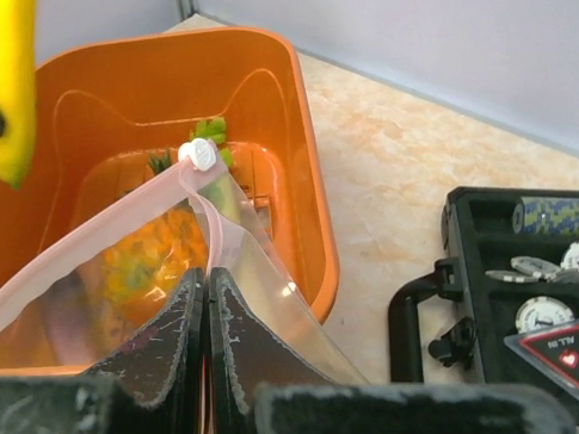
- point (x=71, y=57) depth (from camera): 515 millimeters
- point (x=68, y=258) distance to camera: 192 millimeters
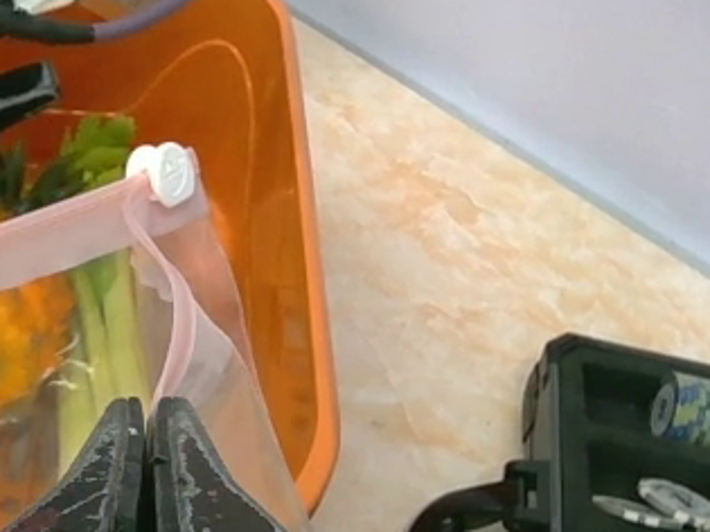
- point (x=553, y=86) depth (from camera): 739 millimeters
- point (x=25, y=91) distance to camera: 406 millimeters
